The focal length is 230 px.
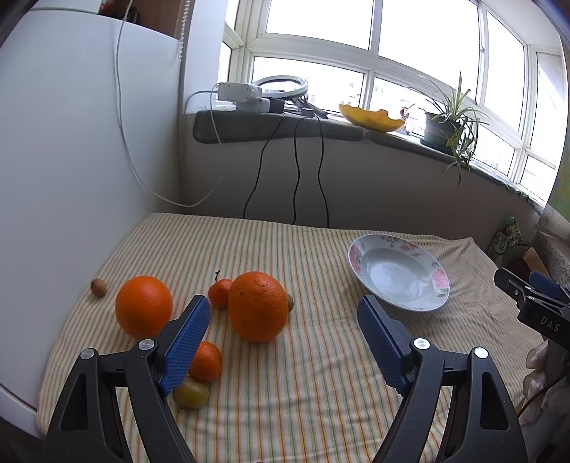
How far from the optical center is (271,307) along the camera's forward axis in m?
0.199

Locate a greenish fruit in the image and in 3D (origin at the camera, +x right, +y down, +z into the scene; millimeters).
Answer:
(191,395), at (-78, 136, 141)

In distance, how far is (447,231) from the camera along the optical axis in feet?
2.121

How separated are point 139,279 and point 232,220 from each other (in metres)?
0.242

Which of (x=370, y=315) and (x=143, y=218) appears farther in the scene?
(x=143, y=218)

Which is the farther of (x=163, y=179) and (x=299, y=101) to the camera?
(x=299, y=101)

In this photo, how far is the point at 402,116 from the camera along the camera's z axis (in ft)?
3.444

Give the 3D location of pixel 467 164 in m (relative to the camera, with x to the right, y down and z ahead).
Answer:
(0.446, -0.167, 0.405)

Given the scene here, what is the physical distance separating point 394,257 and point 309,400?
0.924 feet

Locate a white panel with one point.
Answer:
(66, 157)

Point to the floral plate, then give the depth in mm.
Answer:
(399, 272), 339 mm

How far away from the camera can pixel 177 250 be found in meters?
0.333

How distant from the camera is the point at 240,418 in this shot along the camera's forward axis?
14.5 centimetres

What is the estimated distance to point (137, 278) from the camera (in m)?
0.201

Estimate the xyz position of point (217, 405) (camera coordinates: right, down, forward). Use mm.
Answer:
(-60, 156, 153)

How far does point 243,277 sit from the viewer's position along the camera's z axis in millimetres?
221

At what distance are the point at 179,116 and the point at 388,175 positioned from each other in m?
0.564

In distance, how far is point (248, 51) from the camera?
0.927 meters

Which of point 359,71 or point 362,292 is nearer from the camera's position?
point 362,292

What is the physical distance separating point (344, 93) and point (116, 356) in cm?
140.1
